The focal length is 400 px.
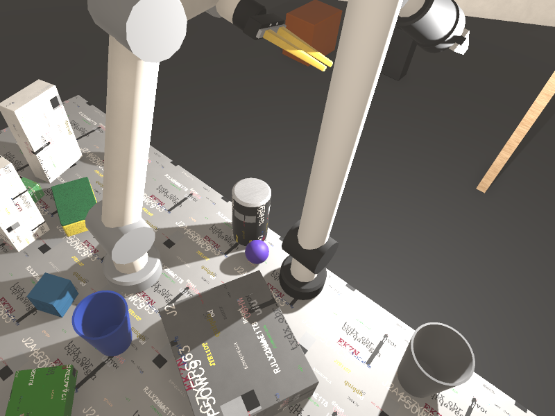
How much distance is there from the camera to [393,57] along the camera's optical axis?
2.223m

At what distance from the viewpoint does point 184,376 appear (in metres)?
0.531

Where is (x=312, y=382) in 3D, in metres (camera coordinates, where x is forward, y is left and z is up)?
(0.540, -0.047, -0.233)

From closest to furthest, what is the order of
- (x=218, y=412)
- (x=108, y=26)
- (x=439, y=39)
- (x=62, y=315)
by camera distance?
(x=108, y=26) → (x=218, y=412) → (x=439, y=39) → (x=62, y=315)

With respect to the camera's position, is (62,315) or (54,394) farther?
(62,315)

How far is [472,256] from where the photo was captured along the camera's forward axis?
153.1 cm

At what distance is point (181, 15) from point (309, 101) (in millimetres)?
1731

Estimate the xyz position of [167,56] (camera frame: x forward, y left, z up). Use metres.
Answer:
(0.436, 0.119, 0.164)

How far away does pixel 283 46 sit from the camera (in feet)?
2.330

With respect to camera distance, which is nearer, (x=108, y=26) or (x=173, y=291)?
(x=108, y=26)

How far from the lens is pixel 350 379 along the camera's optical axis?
1.994 feet

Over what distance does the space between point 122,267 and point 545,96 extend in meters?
1.472

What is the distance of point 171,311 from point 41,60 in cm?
211.1

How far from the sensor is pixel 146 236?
59.8cm

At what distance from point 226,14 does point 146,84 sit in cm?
36.3

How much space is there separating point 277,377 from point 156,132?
1522mm

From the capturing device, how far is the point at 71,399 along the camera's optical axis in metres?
0.553

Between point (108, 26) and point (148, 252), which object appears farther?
point (148, 252)

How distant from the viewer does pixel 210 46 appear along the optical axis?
2371 mm

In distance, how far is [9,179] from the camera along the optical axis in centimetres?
62.0

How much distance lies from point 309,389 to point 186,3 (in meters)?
0.531

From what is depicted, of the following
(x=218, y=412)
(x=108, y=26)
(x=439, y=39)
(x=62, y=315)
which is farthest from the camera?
(x=62, y=315)

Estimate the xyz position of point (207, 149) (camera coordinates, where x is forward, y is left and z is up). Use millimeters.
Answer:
(1795, 310, 261)
